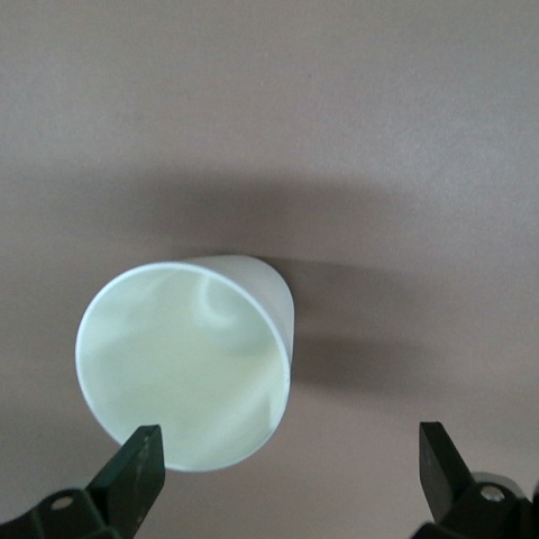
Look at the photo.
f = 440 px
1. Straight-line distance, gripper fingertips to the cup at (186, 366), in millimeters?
62 mm.
